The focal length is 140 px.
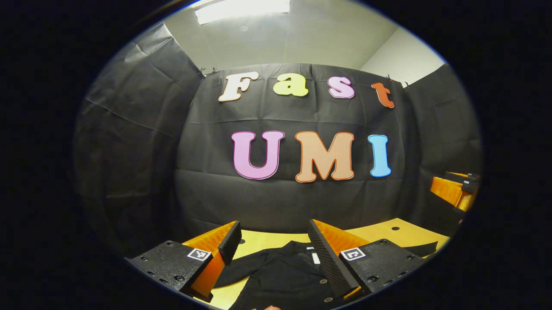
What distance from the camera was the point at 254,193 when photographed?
0.70 m

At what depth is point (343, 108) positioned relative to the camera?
0.76 metres

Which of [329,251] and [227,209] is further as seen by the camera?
[227,209]

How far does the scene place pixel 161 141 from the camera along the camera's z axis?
23.69 inches

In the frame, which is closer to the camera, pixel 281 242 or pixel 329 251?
pixel 329 251

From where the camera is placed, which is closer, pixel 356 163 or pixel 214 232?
pixel 214 232

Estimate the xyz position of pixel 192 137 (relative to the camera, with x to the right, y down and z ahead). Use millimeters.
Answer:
(-583, -149, 820)

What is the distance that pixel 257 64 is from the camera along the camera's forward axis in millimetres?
923

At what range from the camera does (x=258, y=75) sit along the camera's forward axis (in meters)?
0.89

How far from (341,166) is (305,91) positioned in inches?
23.61

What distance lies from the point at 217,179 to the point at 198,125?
460mm

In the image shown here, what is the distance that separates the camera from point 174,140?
29.08 inches

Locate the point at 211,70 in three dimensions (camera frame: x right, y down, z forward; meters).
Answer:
(-0.628, -0.945, 0.970)

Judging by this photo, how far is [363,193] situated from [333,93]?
29.86 inches

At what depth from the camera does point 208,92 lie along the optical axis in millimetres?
897

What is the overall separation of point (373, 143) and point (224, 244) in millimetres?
895

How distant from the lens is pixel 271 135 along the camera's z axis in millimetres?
764
